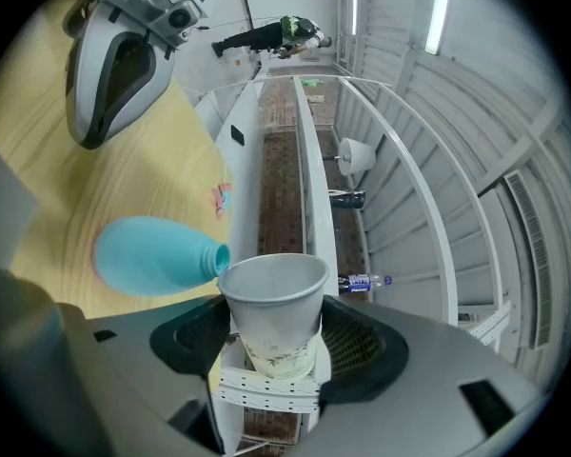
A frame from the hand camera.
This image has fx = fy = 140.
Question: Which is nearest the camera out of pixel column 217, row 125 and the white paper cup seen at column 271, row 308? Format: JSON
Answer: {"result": "white paper cup seen at column 271, row 308"}

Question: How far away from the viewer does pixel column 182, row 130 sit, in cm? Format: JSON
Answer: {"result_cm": 20}

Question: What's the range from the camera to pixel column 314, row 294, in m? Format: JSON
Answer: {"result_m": 0.07}

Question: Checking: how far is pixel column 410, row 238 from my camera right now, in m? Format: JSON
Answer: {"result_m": 0.53}

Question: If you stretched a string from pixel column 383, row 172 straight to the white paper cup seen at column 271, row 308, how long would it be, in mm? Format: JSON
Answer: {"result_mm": 908}

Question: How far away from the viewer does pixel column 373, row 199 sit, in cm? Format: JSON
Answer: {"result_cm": 85}

